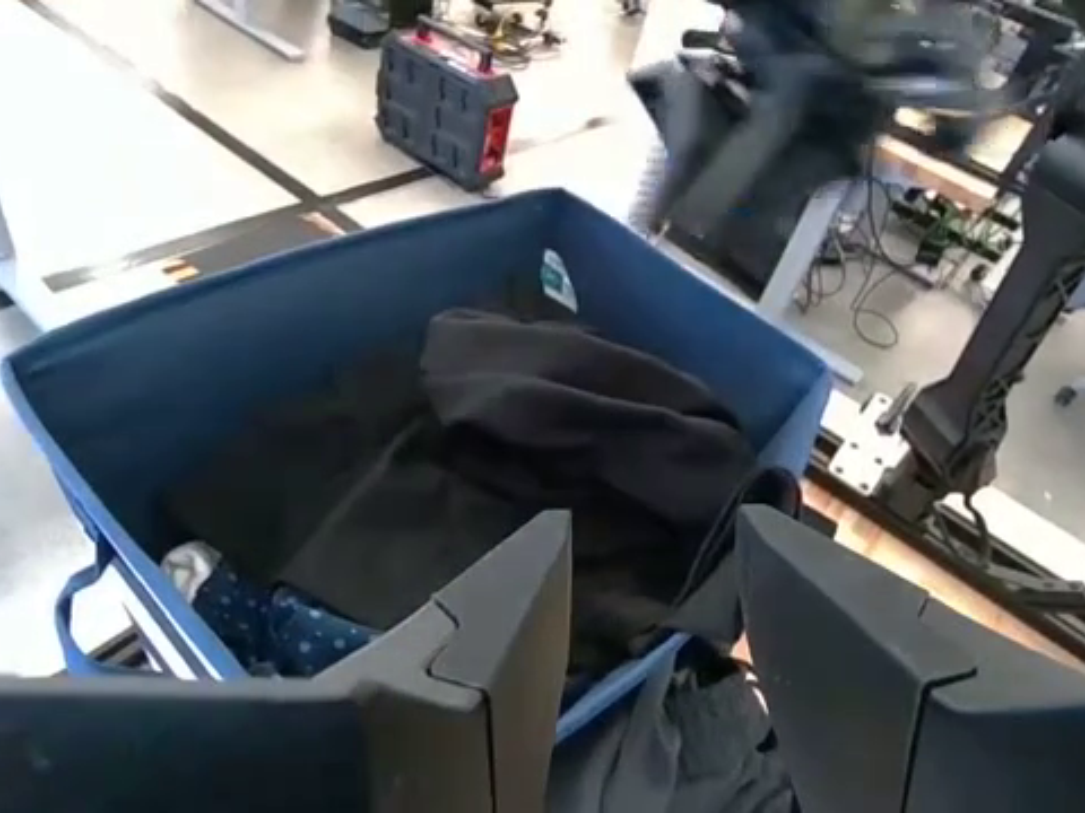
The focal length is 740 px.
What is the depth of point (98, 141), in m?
2.364
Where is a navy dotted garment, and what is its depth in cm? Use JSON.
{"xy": [285, 635], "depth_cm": 36.2}
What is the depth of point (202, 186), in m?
2.318
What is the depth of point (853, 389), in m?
2.415
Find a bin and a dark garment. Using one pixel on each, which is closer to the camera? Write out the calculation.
Bin: pixel (139, 385), depth: about 37.4 cm
Dark garment: pixel (371, 488), depth: about 42.2 cm
Comparison: 37.4 < 42.2
Answer: bin
